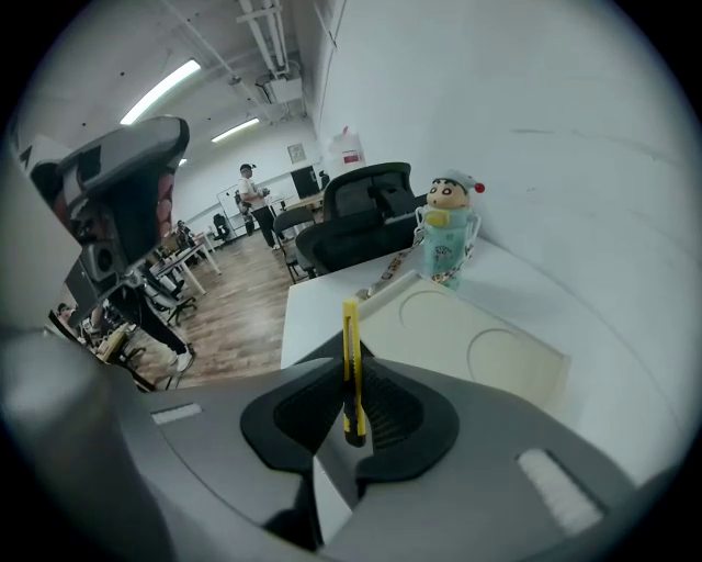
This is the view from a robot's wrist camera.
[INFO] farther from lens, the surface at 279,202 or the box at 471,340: The surface at 279,202.
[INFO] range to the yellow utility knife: 11.8 cm.
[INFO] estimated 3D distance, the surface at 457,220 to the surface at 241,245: 623.6 cm.
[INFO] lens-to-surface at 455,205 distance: 21.0 cm.
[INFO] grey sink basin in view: No.
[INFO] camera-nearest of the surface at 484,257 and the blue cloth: Not in frame.
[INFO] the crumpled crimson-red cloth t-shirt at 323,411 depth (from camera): Not in view.
